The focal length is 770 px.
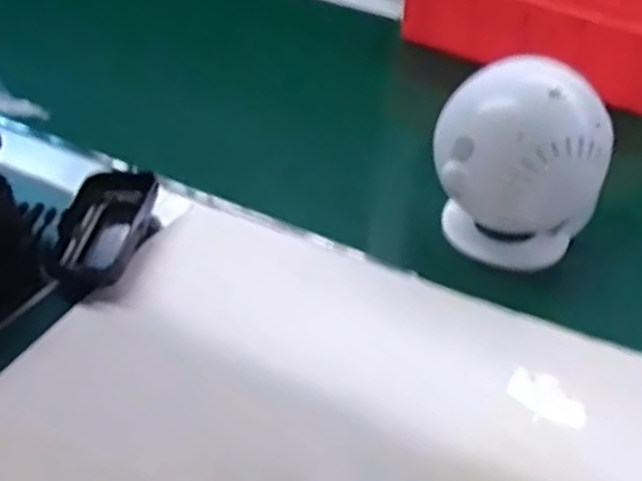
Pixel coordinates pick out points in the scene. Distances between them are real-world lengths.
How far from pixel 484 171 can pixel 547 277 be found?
38.8cm

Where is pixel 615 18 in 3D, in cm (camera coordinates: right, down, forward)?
(27.5, -20.7, 70.1)

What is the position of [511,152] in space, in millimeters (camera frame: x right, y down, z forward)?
(117, -54, 466)

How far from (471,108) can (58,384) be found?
0.298m

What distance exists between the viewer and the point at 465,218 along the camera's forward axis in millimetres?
558

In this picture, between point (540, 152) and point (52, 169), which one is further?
point (52, 169)

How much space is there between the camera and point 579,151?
1.557 ft

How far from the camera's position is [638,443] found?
417 mm

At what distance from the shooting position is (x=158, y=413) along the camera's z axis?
0.461 metres

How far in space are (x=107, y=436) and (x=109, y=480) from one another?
0.026 meters

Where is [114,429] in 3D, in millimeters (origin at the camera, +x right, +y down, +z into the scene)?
(-116, 108, 449)

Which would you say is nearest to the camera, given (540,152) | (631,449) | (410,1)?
(631,449)

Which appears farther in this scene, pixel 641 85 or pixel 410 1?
pixel 410 1

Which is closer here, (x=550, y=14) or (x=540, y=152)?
(x=540, y=152)

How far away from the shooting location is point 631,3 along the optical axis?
717mm

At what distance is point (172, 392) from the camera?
463mm

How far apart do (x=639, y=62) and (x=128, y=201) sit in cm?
45.6

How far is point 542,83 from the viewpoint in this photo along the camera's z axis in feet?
1.569

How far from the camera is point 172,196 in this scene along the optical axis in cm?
57.6

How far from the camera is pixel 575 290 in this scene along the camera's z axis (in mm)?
820

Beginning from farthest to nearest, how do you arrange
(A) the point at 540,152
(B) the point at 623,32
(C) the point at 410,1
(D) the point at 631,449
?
(C) the point at 410,1 > (B) the point at 623,32 > (A) the point at 540,152 > (D) the point at 631,449

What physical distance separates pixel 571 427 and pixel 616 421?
0.027m

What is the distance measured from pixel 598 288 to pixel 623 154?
14.6cm
